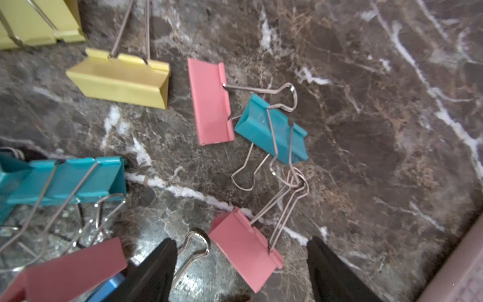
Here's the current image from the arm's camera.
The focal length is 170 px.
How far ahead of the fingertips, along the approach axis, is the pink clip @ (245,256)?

0.3 in

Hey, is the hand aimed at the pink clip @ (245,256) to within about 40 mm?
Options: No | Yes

Yes

